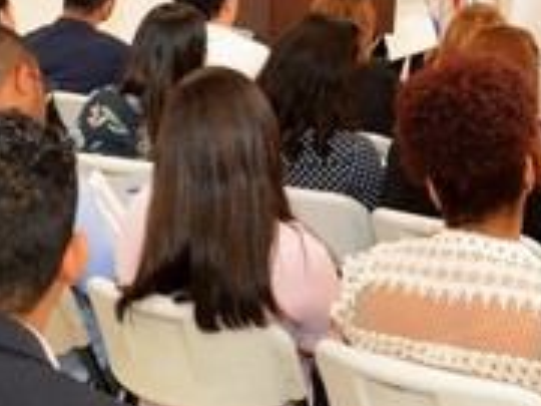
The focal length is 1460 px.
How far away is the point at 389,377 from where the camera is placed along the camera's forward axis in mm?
2216

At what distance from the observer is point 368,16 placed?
491 cm

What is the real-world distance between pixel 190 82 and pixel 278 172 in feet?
0.76

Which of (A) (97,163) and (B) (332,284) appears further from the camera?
(A) (97,163)

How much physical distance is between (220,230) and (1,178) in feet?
3.68

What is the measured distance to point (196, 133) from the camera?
2.64 meters

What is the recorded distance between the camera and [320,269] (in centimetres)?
278

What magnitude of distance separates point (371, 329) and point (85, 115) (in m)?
2.09

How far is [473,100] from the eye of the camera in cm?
240

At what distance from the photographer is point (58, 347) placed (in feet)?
10.5

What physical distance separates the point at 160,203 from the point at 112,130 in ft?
5.33

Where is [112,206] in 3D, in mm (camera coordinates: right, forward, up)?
(-343, 3197, -7)

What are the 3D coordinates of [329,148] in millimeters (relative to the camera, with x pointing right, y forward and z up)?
(144, 3771, 137)

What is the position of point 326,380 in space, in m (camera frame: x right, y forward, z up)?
(0.09, 2.40, -0.29)

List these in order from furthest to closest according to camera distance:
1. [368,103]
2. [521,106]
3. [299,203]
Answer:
[368,103]
[299,203]
[521,106]

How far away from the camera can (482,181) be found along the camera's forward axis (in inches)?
94.8

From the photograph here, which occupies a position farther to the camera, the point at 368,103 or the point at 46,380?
the point at 368,103

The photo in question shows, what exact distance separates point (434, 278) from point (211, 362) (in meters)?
0.47

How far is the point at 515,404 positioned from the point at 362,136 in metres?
1.77

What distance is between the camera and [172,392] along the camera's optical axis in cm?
268

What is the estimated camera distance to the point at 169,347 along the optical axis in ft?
8.65

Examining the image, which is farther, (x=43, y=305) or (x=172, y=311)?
(x=172, y=311)

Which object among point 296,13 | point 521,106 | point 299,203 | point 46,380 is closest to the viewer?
point 46,380
